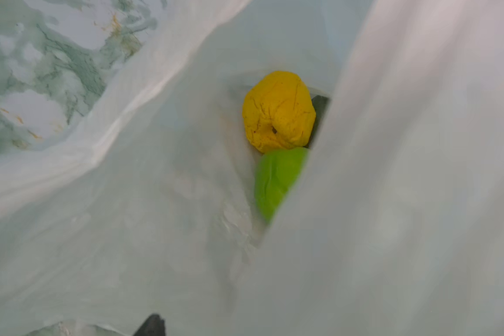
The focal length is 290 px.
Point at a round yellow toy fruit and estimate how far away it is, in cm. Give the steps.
Pixel: (278, 111)
Edge pixels: (242, 118), (311, 104)
Size in the image = √((311 - 242)² + (118 - 104)²) = 70 px
Real size ≈ 6.5 cm
Depth = focal length · real size / size in the image = 290 · 6.5 / 70 = 26.9 cm
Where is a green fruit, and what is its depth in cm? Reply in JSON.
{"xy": [280, 163], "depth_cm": 25.5}
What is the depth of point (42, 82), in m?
0.25
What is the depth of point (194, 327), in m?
0.22
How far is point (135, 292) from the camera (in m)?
0.22
